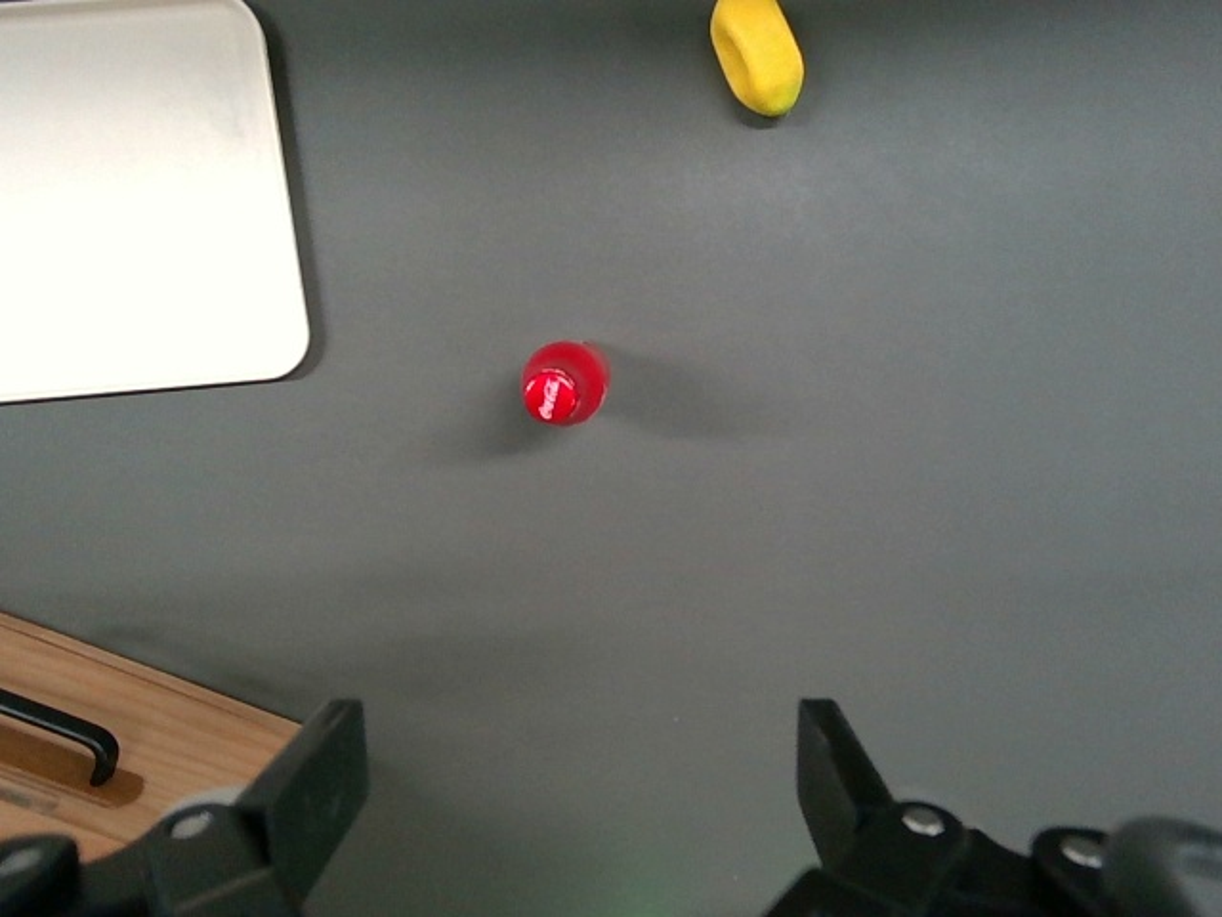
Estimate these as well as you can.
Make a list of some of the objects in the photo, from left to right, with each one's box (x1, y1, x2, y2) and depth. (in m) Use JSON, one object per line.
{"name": "white tray", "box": [0, 0, 309, 401], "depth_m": 0.538}
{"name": "wooden drawer", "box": [0, 613, 298, 860], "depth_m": 0.541}
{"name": "red bottle", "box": [521, 340, 609, 426], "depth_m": 0.409}
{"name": "yellow mango", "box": [710, 0, 804, 117], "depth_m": 0.473}

